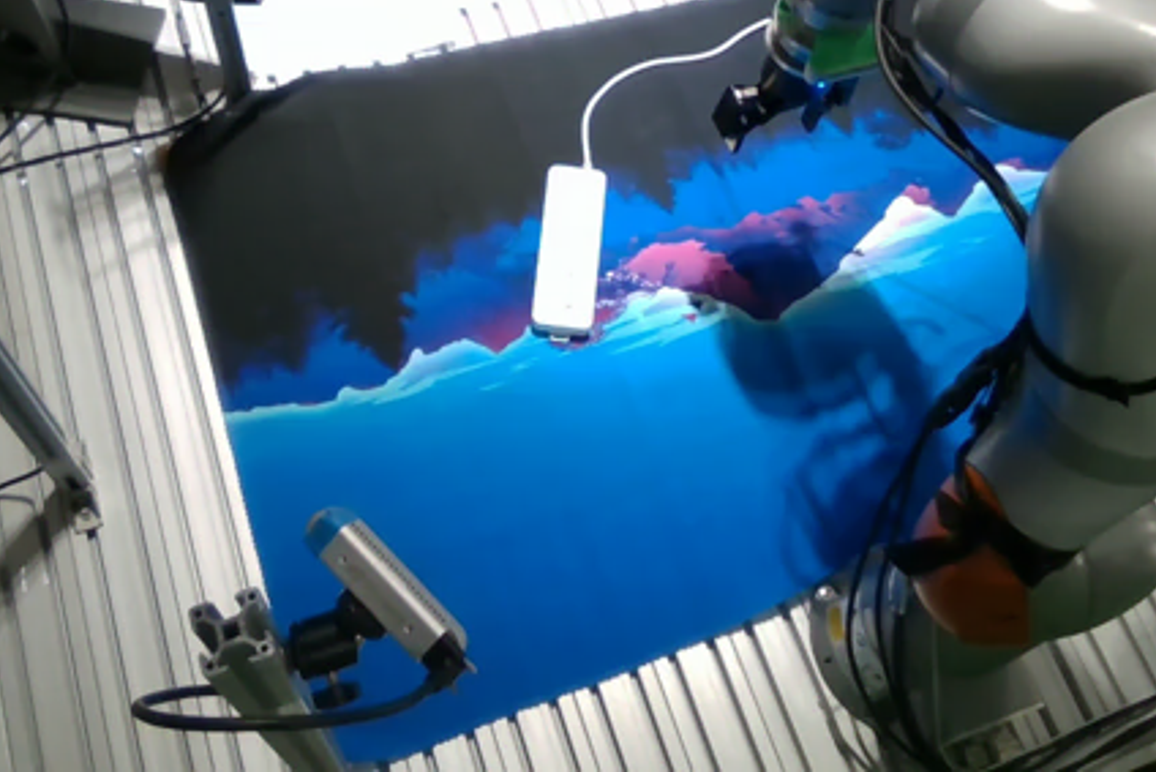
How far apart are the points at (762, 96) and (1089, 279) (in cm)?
55.7
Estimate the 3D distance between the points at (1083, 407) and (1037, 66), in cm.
23.2
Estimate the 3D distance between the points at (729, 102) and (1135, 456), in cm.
55.9
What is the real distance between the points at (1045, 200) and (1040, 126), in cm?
12.8
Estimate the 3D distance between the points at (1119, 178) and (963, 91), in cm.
18.5
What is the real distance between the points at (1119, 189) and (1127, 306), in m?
0.072
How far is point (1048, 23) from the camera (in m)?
0.824
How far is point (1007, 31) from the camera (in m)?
0.835
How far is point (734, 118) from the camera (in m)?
1.256
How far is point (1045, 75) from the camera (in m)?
0.831
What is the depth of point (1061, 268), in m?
0.747
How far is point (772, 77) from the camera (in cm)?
121.9
